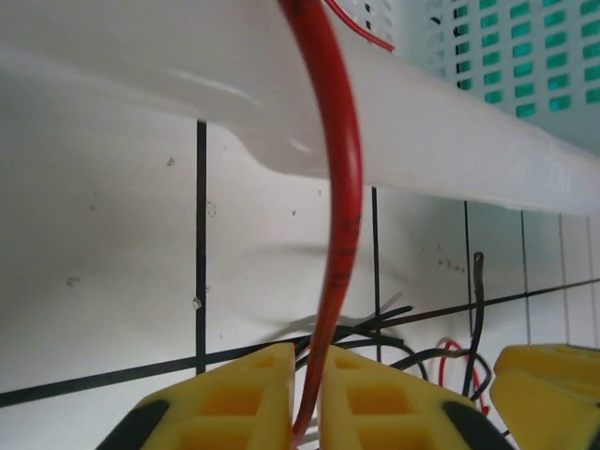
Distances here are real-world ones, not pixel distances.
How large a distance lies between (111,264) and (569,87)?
207 mm

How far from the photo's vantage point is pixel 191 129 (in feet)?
0.46

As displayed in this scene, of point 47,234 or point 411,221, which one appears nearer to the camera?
point 47,234

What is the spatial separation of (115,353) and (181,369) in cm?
2.4

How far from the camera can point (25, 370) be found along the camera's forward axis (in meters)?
0.10

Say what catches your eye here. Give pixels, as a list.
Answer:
- red cable (342, 187)

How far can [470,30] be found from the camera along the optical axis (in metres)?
0.20

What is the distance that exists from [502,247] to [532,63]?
0.521 ft

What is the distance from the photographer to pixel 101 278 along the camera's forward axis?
117 millimetres

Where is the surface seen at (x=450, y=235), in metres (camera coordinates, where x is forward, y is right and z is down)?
(0.248, 0.102, 0.006)

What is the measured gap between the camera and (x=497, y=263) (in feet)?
0.95

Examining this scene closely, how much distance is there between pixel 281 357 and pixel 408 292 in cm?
15.0

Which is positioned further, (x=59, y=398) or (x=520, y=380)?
(x=520, y=380)

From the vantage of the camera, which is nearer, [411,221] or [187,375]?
[187,375]

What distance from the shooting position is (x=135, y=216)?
125 millimetres

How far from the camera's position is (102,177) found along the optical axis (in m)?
0.12

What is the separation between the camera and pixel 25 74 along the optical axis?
0.11 m

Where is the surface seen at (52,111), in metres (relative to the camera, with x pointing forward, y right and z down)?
(0.111, -0.075, -0.035)
